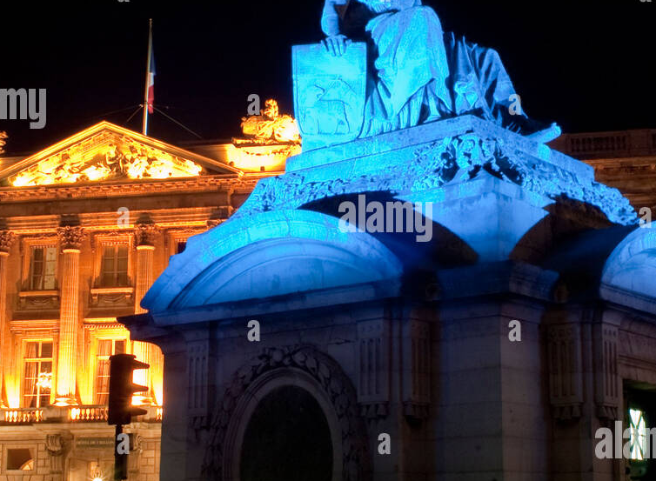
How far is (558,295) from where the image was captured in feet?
34.5

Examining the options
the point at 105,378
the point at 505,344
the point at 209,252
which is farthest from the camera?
the point at 105,378

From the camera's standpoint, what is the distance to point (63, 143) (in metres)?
61.7

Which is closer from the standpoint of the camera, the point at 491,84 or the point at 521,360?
the point at 521,360

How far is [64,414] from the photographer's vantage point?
58548mm

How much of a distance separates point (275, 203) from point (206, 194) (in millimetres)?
47424

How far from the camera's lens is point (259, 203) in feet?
42.5

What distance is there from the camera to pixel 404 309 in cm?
1055

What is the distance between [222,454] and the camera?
1168 cm

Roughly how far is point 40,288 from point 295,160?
5047 centimetres

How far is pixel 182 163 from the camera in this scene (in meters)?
60.3

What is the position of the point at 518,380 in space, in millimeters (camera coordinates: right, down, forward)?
(1544, 1138, 10324)

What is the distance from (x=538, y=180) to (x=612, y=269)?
1.35m

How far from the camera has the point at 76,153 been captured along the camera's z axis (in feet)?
203

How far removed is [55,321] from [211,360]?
49894 millimetres

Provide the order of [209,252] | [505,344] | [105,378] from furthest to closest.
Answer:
[105,378] > [209,252] > [505,344]

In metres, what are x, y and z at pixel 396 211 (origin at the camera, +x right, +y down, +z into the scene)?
(0.62, -0.26, 11.52)

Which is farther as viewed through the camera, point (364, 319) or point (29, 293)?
point (29, 293)

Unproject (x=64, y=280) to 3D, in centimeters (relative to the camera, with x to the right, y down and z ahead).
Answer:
(-1230, 188, 6044)

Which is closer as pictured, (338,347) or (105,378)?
(338,347)

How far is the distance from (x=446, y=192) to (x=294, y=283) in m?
1.64

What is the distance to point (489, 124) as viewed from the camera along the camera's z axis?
1146cm

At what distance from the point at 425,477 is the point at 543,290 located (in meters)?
1.81
